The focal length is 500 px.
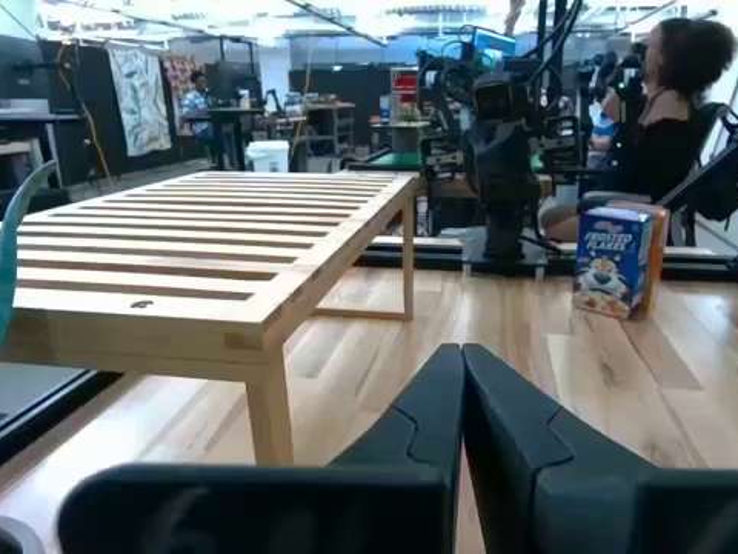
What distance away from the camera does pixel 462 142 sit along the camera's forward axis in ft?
2.016

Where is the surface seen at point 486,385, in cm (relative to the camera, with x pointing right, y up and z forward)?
(1.9, -1.8, 8.1)

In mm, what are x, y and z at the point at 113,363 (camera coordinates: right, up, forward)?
(-110, -38, 226)

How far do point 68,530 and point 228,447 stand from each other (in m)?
0.382

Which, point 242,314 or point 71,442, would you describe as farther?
point 71,442

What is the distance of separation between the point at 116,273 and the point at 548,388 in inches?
14.00

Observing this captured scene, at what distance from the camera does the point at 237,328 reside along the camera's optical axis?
0.651ft

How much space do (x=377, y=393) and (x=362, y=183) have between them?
0.691 feet

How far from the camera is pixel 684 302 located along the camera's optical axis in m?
0.606

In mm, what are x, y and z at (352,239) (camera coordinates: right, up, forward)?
(-9, 24, 316)

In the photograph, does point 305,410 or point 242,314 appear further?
point 305,410

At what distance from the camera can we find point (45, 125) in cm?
392.4

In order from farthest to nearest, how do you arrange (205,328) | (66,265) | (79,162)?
(79,162) > (66,265) > (205,328)

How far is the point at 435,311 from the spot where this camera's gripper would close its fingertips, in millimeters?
515

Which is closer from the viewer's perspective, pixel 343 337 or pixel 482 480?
pixel 482 480

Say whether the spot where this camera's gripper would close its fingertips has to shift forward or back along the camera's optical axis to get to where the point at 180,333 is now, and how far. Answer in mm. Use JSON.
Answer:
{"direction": "forward", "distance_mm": 99}

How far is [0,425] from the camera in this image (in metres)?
0.417

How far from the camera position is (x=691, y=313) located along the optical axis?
1.885 ft

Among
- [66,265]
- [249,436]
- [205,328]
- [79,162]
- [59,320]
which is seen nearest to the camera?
[205,328]

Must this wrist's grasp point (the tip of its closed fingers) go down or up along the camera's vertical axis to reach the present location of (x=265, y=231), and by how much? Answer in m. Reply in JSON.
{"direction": "up", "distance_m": 0.049}

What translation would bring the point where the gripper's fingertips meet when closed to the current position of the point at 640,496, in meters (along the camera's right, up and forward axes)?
(-0.001, 0.003, -0.072)

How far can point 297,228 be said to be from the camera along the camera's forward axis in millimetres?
335

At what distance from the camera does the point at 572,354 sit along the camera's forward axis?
0.493 meters

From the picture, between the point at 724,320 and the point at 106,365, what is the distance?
623 mm

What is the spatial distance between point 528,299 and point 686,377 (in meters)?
0.232

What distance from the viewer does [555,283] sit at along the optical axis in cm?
68.7

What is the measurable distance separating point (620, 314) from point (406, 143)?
5.709 feet
